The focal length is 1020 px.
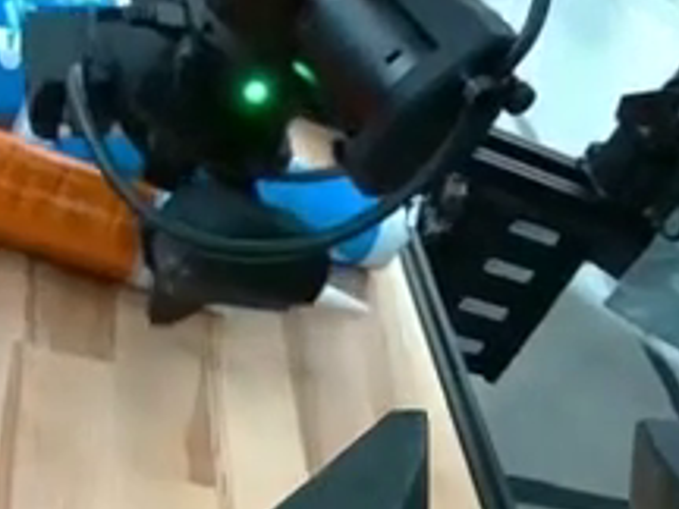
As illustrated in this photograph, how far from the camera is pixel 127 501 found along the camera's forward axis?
416mm

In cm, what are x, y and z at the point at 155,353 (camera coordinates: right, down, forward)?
(-8.5, 4.7, 49.3)

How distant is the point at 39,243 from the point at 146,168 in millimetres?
86

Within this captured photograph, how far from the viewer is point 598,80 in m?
4.01

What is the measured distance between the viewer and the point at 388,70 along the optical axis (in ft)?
1.12

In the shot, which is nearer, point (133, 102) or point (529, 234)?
point (133, 102)

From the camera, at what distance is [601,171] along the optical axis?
0.87m

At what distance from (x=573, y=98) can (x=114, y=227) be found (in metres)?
3.50

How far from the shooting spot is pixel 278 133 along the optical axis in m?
0.43

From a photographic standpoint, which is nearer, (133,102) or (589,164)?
(133,102)

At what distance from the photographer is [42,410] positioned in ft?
1.43

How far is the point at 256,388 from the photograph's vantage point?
0.50 meters

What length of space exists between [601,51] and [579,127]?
0.78 meters

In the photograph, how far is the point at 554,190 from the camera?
2.717ft

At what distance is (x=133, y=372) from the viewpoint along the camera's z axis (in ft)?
1.56

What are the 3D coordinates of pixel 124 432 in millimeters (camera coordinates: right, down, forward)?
(-90, 76, 445)

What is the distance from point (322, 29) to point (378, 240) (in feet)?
0.84

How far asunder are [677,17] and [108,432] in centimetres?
444.4

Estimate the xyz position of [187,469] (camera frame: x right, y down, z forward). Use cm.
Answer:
(-6.4, 9.2, 44.3)

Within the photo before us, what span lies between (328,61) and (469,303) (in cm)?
53.7
